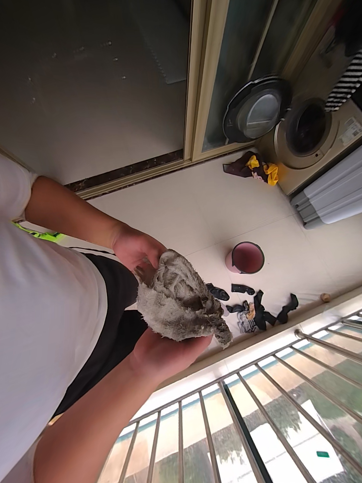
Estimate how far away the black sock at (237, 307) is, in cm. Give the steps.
Edges: (227, 310), (248, 304)
Physical span ≈ 17.4 cm
Span in pixels = √((248 - 227)² + (310 - 304)²) = 22 px
Focal length ≈ 160 px
Distance from the camera = focal length · physical span / span in pixels = 160 · 17.4 / 22 = 126.5 cm
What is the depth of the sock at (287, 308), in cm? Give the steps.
Edges: (295, 295), (279, 323)
Physical span ≈ 25.0 cm
Span in pixels = √((295 - 279)² + (323 - 295)²) = 32 px
Distance from the camera = focal length · physical span / span in pixels = 160 · 25.0 / 32 = 125.0 cm
